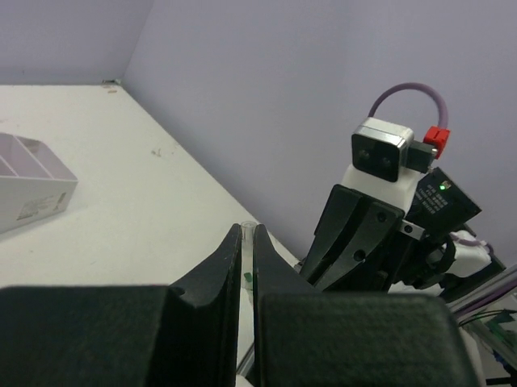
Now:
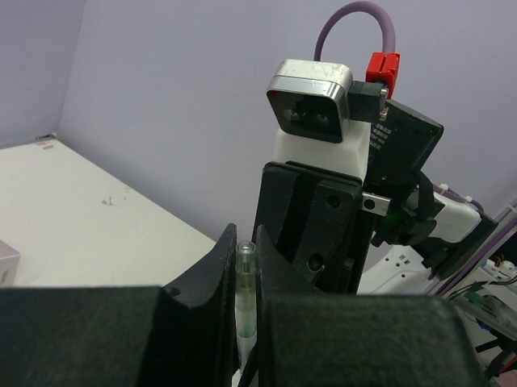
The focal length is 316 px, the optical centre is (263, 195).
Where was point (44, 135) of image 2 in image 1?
[109, 80]
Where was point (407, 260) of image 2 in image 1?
hidden
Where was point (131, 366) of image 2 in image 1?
on the gripper
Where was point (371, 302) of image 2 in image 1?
on the gripper
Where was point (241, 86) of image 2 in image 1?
[305, 64]
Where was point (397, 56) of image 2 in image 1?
moved
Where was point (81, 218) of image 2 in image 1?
[132, 162]
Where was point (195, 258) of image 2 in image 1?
[227, 222]
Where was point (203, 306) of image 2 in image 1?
on the gripper
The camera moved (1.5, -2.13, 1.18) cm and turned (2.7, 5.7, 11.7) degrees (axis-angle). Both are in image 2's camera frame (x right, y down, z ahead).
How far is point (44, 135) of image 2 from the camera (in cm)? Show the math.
Match in image 1: (109, 80)
Lens distortion: small
Without the rotation = (109, 80) rotated by (-2.7, -5.7, -11.7) degrees = (51, 128)
Disparity in x = 51 − 44 = 7 px, too small to triangulate
Depth ≈ 83.1 cm
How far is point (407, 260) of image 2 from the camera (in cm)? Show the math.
Match in image 1: hidden, so can't triangulate
Depth ≈ 49.1 cm
